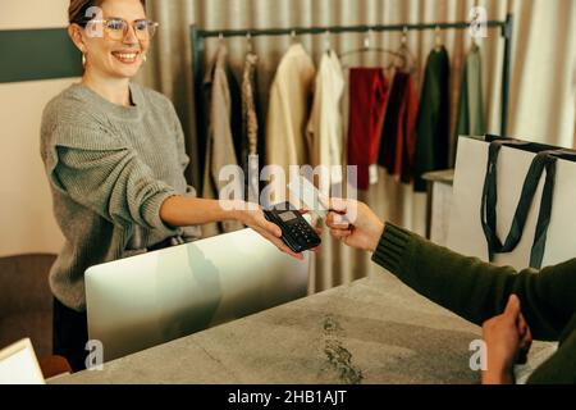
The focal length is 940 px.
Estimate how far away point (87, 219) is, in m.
1.871
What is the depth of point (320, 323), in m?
1.607
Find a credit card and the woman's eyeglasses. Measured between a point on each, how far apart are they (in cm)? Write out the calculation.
Credit card: at (309, 196), depth ≈ 166.8 cm
Woman's eyeglasses: at (122, 28), depth ≈ 190.3 cm
Gap across the image ≈ 50.8 cm
Depth gap = 190.3 - 166.8 = 23.5 cm
Distance = √(gap across the image² + depth gap²) = √(50.8² + 23.5²) = 56.0 cm
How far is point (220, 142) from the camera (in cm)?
281.7
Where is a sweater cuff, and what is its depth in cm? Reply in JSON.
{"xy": [392, 247], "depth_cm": 160.9}
